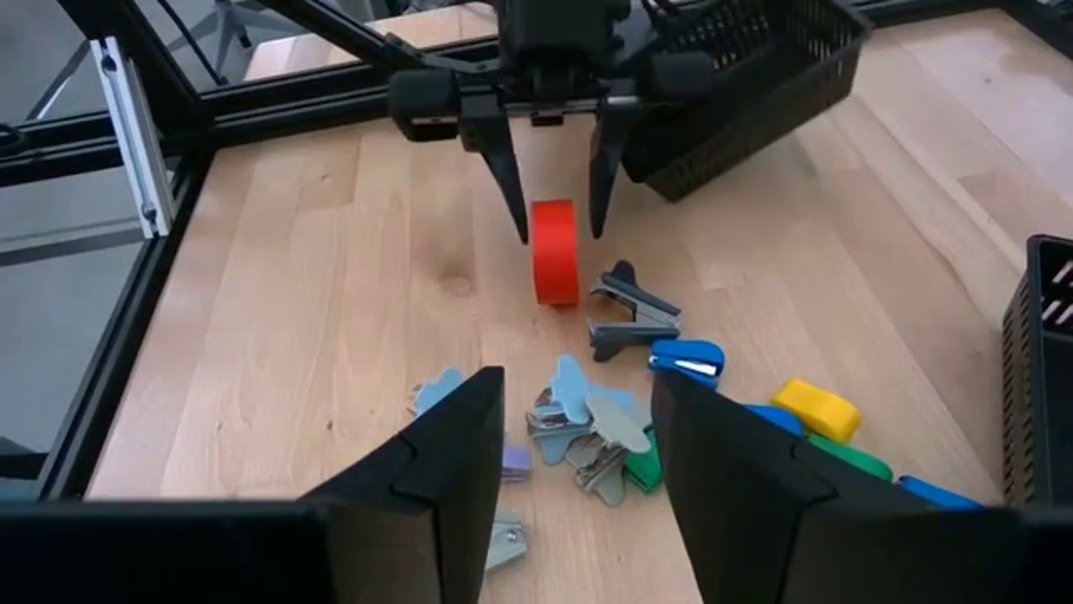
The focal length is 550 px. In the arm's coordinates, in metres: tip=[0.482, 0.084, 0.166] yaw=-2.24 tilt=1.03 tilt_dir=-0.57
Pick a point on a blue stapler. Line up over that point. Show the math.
Blue stapler: pixel (694, 358)
Where the gripper would land: (616, 580)
Error right in the image ≈ 0.051 m
Error up in the image ≈ 0.104 m
Image right, in the arm's axes = (cos(yaw), sin(yaw)) = (cos(-2.24), sin(-2.24)) = (-0.620, -0.784)
Image up, in the arm's axes = (-sin(yaw), cos(yaw)) = (0.784, -0.620)
Move = error right × image right + error up × image up = 0.051 × (-0.620, -0.784) + 0.104 × (0.784, -0.620) = (0.050, -0.104) m
Goal = tip + move = (0.482, 0.084) + (0.050, -0.104) = (0.532, -0.020) m
Distance to move = √(0.050² + (-0.104)²) = 0.115 m
Lined up before moving (within 0.02 m)? 0.115 ≥ 0.02, so no
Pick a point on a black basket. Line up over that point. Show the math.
Black basket: pixel (780, 44)
Where the gripper would land: (616, 580)
Error right in the image ≈ 0.148 m
Error up in the image ≈ 0.331 m
Image right, in the arm's axes = (cos(yaw), sin(yaw)) = (cos(-2.24), sin(-2.24)) = (-0.620, -0.784)
Image up, in the arm's axes = (-sin(yaw), cos(yaw)) = (0.784, -0.620)
Move = error right × image right + error up × image up = 0.148 × (-0.620, -0.784) + 0.331 × (0.784, -0.620) = (0.168, -0.321) m
Goal = tip + move = (0.482, 0.084) + (0.168, -0.321) = (0.650, -0.237) m
Distance to move = √(0.168² + (-0.321)²) = 0.362 m
Lined up before moving (within 0.02 m)? 0.362 ≥ 0.02, so no
